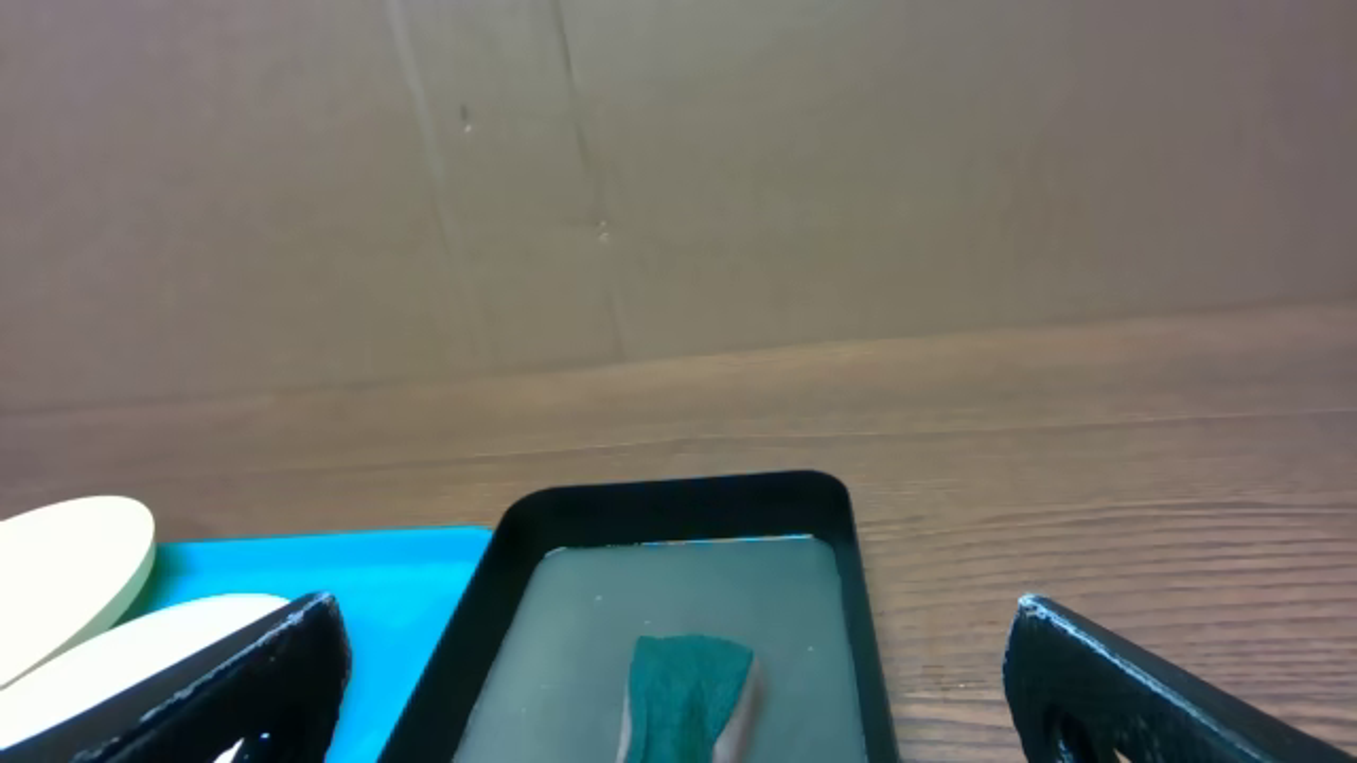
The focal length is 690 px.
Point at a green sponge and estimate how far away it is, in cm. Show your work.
Pixel: (694, 670)
Endpoints: (626, 699), (755, 699)
Span in pixels = 755 - 626 = 129 px
Real span ≈ 5.2 cm
Depth = focal length · real span / span in pixels = 690 · 5.2 / 129 = 27.8 cm
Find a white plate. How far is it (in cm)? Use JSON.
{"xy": [77, 547], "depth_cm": 45.3}
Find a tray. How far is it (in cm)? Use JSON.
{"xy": [393, 573], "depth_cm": 41.2}
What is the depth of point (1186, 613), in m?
0.30
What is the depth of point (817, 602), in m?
0.34
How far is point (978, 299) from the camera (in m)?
0.59
